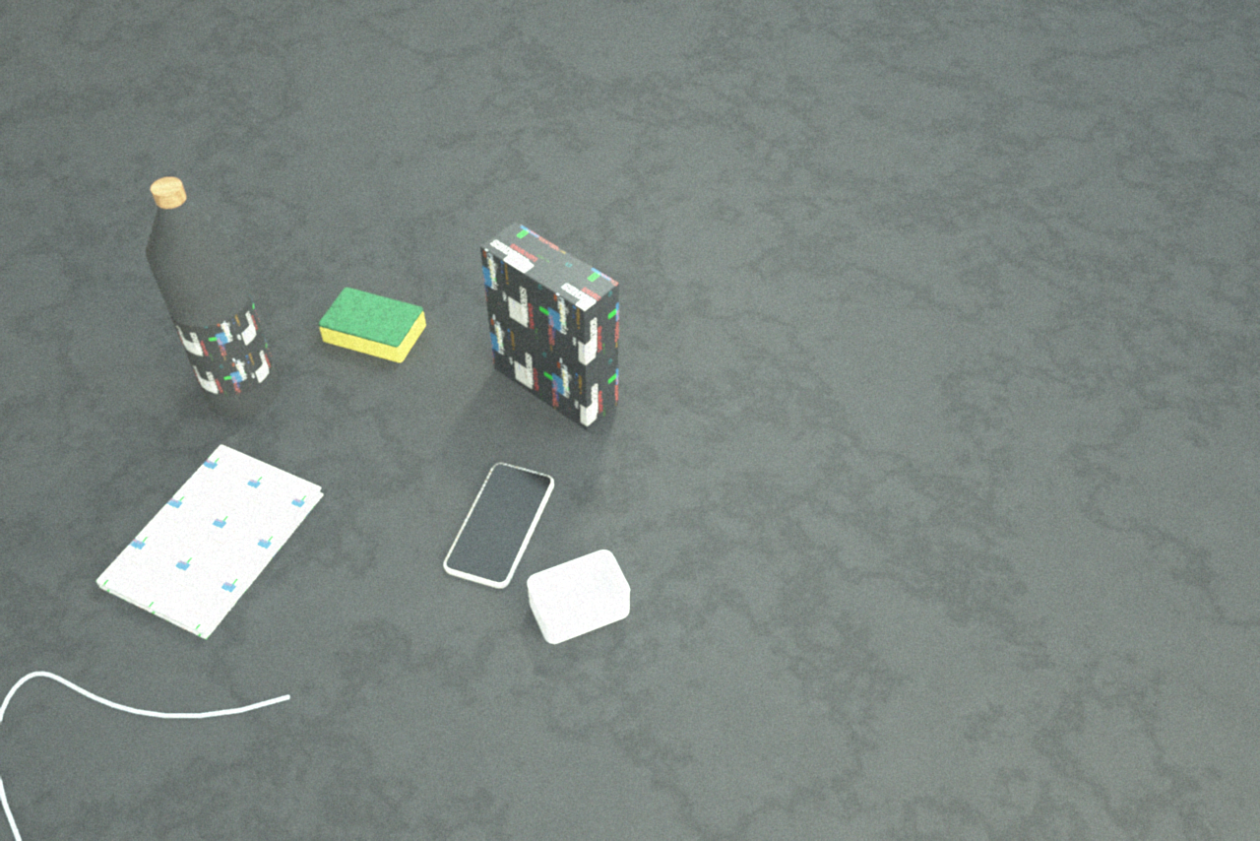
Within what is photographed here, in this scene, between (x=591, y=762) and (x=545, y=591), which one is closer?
(x=591, y=762)

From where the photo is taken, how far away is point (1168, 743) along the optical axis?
1102 millimetres

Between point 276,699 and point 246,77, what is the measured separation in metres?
1.103

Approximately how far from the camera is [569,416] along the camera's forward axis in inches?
53.13

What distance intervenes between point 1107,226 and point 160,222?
1237 mm

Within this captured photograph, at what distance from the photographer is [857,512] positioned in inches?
50.14

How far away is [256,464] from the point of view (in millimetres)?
1289

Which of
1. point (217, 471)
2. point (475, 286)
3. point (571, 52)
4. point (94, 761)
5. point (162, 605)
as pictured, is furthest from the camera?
point (571, 52)

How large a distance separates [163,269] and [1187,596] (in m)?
1.134

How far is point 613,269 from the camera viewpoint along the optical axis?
60.08 inches

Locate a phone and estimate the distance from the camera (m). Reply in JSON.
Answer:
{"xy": [499, 525], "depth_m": 1.246}

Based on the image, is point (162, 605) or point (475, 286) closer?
point (162, 605)

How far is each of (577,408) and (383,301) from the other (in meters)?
0.305

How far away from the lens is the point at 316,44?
1865 mm

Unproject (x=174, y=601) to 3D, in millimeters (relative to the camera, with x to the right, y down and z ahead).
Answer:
(-472, 187, 1173)

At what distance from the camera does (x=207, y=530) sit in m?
1.230

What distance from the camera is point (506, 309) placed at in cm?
129.8

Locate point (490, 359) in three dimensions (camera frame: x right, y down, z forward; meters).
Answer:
(-0.174, -0.076, 1.416)
